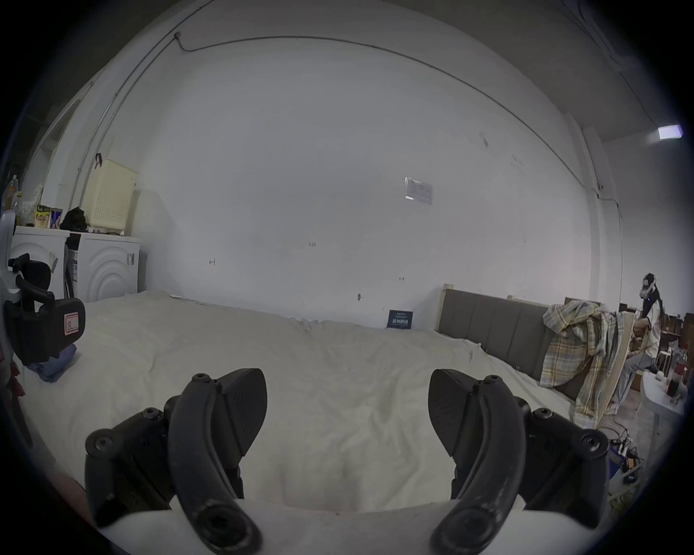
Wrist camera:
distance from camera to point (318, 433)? Looking through the camera, point (318, 433) is about 0.333 m away.
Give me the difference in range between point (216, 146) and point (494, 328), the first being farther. Seen from the camera, point (216, 146) lies further off than point (494, 328) by about 0.288 m.
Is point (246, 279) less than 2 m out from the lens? yes
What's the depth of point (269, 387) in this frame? The depth at point (269, 387) is 0.451 m.
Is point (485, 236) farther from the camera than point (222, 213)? yes
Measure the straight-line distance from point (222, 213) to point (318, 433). A string stretched from point (222, 213) to point (318, 433) would measure 1.311 m.
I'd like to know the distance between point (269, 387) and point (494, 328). The direct distance between point (269, 387) and point (494, 328) works out to 0.955 m.
